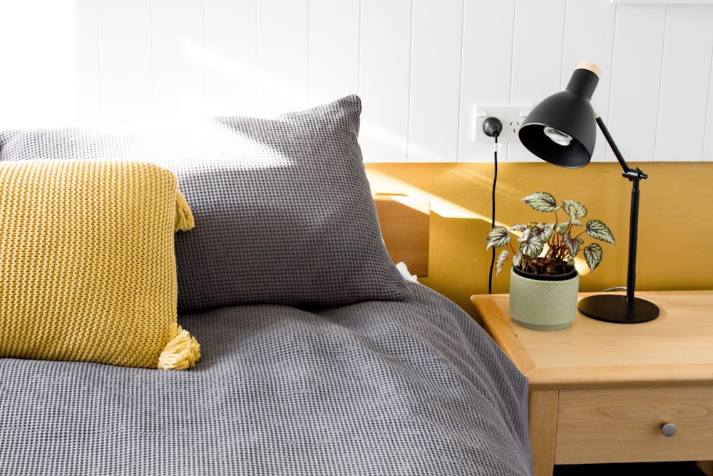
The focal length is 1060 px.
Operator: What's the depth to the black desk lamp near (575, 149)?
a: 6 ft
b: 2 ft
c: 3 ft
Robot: a
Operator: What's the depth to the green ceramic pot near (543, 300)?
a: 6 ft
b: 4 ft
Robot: a
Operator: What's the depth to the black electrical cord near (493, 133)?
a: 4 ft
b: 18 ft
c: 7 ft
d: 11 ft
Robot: c
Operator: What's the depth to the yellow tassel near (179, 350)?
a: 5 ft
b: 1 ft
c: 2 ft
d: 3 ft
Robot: a
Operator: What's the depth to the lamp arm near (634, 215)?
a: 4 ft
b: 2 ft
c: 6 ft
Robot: c
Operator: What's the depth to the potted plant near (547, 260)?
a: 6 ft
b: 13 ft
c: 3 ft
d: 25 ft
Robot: a
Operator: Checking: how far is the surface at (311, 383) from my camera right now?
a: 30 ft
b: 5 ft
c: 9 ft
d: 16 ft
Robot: b
